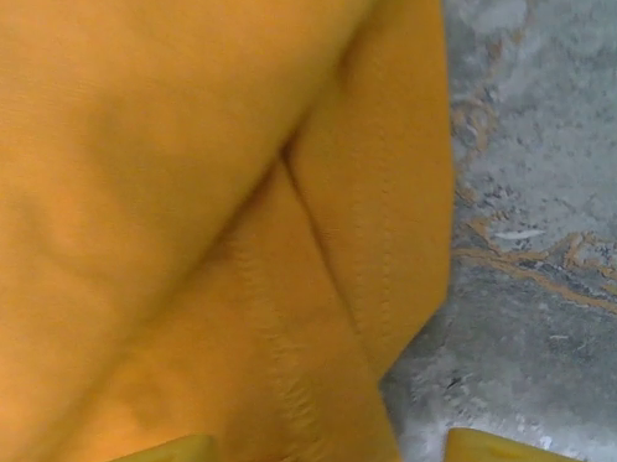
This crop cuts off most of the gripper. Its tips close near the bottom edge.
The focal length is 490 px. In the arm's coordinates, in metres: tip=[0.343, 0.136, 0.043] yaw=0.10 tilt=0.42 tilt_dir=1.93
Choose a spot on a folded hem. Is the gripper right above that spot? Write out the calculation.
Folded hem: pixel (350, 347)
Going straight down, the gripper lands at: (339, 425)
Error right in the picture ≈ 0.003 m
Error up in the picture ≈ 0.018 m
Picture right, in the arm's axes = (cos(yaw), sin(yaw)) = (cos(0.10), sin(0.10)) = (0.995, 0.100)
Picture up, in the arm's axes = (-sin(yaw), cos(yaw)) = (-0.100, 0.995)
Move = error right · picture right + error up · picture up = 0.003 · (0.995, 0.100) + 0.018 · (-0.100, 0.995) = (0.001, 0.018) m
Target = tip + move = (0.343, 0.136) + (0.001, 0.018) = (0.344, 0.154) m
Length of the move = √(0.001² + 0.018²) = 0.018 m
Lined up (within 0.02 m)? 0.018 < 0.02, so yes
